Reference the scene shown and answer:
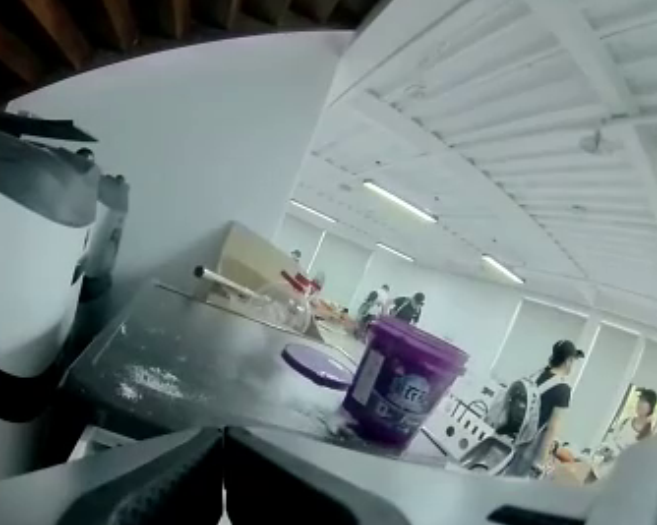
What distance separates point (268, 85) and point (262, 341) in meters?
1.515

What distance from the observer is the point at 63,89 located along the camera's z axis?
1041mm

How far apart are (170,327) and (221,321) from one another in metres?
0.177

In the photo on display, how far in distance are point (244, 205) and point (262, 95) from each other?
0.639 meters

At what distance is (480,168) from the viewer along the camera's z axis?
3143 millimetres

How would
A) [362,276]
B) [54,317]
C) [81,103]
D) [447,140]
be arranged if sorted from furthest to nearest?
[362,276], [447,140], [81,103], [54,317]

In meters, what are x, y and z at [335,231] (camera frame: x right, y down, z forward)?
(0.142, -0.610, 5.966)

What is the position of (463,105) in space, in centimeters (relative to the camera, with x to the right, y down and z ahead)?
(109.9, -119.6, 228.0)

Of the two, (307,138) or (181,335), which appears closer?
(181,335)

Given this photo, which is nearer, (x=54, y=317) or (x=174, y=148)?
(x=54, y=317)

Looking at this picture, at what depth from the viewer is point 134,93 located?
123.0cm

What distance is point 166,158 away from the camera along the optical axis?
137.8cm

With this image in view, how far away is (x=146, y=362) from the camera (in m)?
0.304

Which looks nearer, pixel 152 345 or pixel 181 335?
pixel 152 345

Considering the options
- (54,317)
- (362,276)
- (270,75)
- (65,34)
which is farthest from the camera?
(362,276)

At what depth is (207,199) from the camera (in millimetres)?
1525

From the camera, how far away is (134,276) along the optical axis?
1.399m

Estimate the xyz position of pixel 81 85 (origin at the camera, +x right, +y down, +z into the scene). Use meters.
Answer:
(-1.193, -0.996, 1.084)

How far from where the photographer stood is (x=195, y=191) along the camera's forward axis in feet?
4.878

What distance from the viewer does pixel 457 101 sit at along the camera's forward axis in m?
2.261

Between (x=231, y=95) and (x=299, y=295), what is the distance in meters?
1.175

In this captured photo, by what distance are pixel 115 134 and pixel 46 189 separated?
128.2cm

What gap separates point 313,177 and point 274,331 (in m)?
4.375
